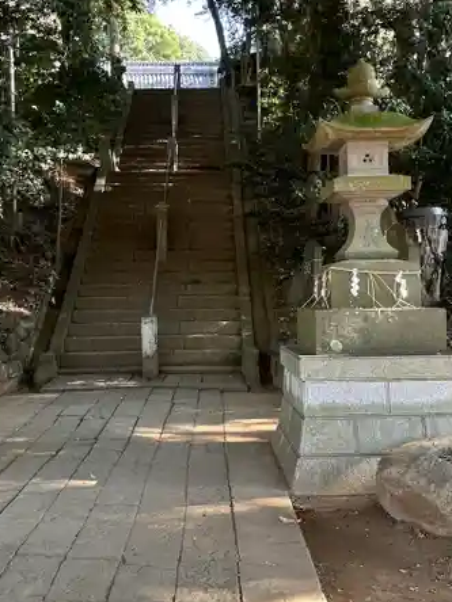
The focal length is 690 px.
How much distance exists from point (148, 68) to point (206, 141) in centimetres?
1166

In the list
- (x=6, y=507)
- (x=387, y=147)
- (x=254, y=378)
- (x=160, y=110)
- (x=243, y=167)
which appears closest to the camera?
(x=6, y=507)

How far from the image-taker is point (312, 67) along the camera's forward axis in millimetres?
10172

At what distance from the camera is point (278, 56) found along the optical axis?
13139 mm

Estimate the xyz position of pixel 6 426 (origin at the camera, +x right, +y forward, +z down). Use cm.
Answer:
(-201, 630, 115)

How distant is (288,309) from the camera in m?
10.3

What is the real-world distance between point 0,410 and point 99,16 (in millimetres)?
6222

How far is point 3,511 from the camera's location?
3.82m

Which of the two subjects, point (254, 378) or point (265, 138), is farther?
point (265, 138)

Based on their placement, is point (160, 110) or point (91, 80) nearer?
point (91, 80)

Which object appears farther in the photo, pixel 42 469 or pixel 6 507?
pixel 42 469

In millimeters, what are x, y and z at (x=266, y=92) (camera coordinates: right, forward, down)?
(939, 16163, -4831)

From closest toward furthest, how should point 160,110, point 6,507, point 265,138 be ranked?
point 6,507 → point 265,138 → point 160,110

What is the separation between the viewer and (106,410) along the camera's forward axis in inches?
273

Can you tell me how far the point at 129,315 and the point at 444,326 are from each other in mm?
6546

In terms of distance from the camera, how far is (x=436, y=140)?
8.02 meters

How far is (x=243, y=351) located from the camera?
9.19m

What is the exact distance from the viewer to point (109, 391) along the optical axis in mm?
8170

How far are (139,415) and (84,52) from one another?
525cm

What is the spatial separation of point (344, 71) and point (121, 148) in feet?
28.9

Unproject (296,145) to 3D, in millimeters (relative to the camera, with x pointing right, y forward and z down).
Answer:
(1065, 10569, -2354)

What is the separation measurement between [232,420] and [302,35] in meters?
7.67

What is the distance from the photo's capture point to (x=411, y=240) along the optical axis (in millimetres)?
7680
